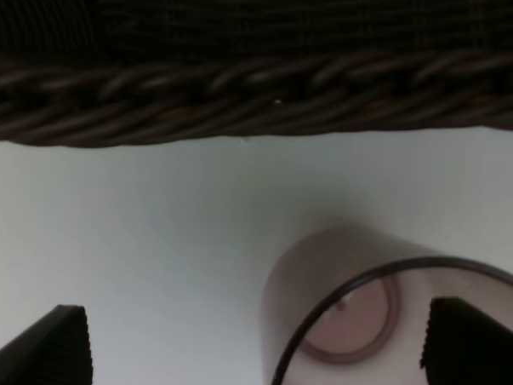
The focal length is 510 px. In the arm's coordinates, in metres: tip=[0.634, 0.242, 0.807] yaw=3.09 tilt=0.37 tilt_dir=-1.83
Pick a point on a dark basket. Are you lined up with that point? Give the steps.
Dark basket: pixel (241, 104)
Where the gripper would land: (237, 259)
Error right in the image ≈ -0.006 m
Error up in the image ≈ 0.049 m
Image right, in the arm's axes = (cos(yaw), sin(yaw)) = (cos(3.09), sin(3.09)) = (-0.999, 0.052)
Image up, in the arm's axes = (-sin(yaw), cos(yaw)) = (-0.052, -0.999)
Move = error right × image right + error up × image up = -0.006 × (-0.999, 0.052) + 0.049 × (-0.052, -0.999) = (0.003, -0.049) m
Target = tip + move = (0.634, 0.242) + (0.003, -0.049) = (0.637, 0.193) m
Length of the move = √(0.003² + (-0.049)²) = 0.049 m
Lined up (within 0.02 m)? 0.049 ≥ 0.02, so no
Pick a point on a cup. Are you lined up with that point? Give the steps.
Cup: pixel (343, 324)
Where the gripper would land: (237, 259)
Error right in the image ≈ 0.042 m
Error up in the image ≈ -0.027 m
Image right, in the arm's axes = (cos(yaw), sin(yaw)) = (cos(3.09), sin(3.09)) = (-0.999, 0.052)
Image up, in the arm's axes = (-sin(yaw), cos(yaw)) = (-0.052, -0.999)
Move = error right × image right + error up × image up = 0.042 × (-0.999, 0.052) + (-0.027) × (-0.052, -0.999) = (-0.041, 0.029) m
Target = tip + move = (0.634, 0.242) + (-0.041, 0.029) = (0.593, 0.271) m
Length of the move = √((-0.041)² + 0.029²) = 0.050 m
Lined up (within 0.02 m)? 0.050 ≥ 0.02, so no
